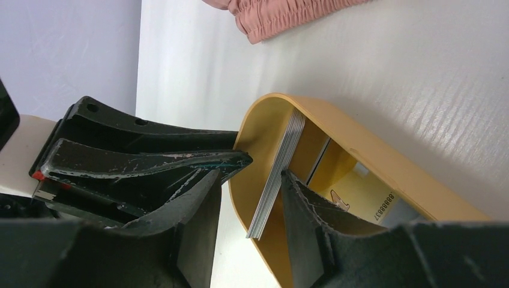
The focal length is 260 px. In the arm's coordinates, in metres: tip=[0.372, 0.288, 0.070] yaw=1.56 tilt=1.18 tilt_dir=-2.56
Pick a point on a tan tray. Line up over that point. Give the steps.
Tan tray: at (433, 200)
Where the gripper would land: (301, 169)
Error right in the picture ≈ 0.081 m
Error up in the picture ≈ -0.005 m
Picture right, in the arm's axes = (cos(yaw), sin(yaw)) = (cos(1.56), sin(1.56)) = (0.011, 1.000)
Picture up, in the arm's axes = (-sin(yaw), cos(yaw)) = (-1.000, 0.011)
Move = error right × picture right + error up × picture up = 0.081 × (0.011, 1.000) + (-0.005) × (-1.000, 0.011) = (0.006, 0.081) m
Target = tip + move = (0.372, 0.288) + (0.006, 0.081) = (0.378, 0.369) m
Length of the move = √(0.006² + 0.081²) = 0.081 m
Already lined up (within 0.02 m)? 0.081 ≥ 0.02, so no
